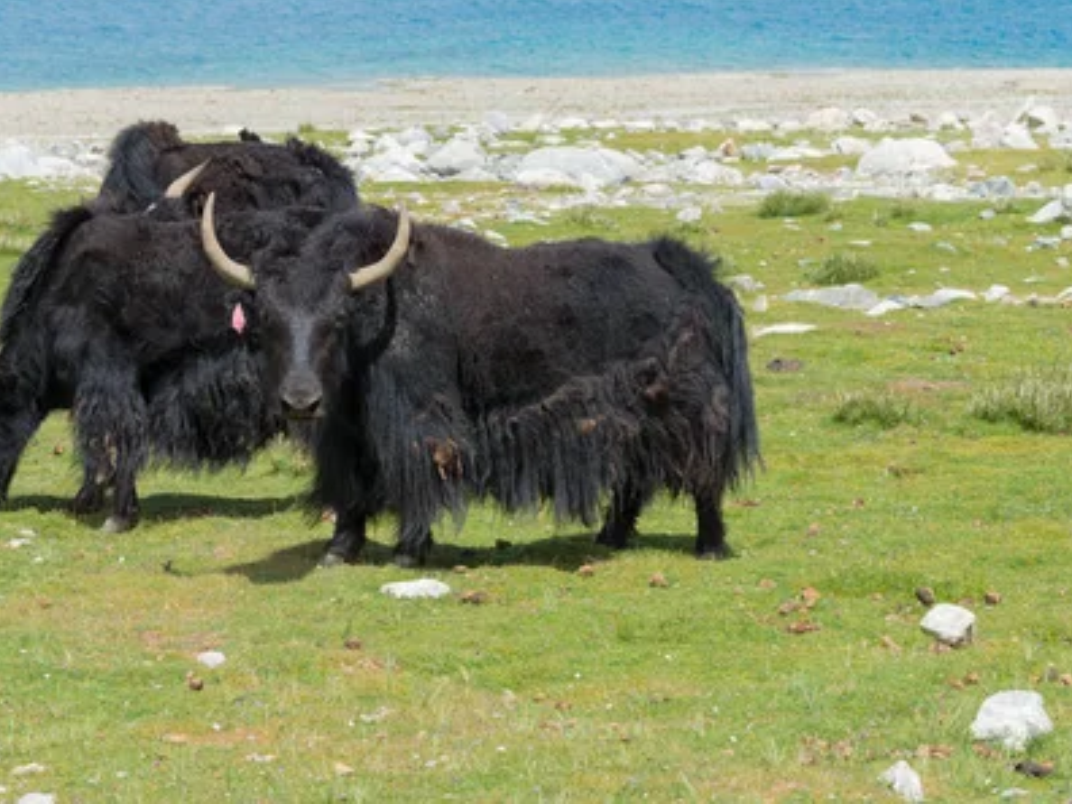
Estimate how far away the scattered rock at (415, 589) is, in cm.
903.1
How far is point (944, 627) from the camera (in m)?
8.227
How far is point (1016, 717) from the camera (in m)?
6.824
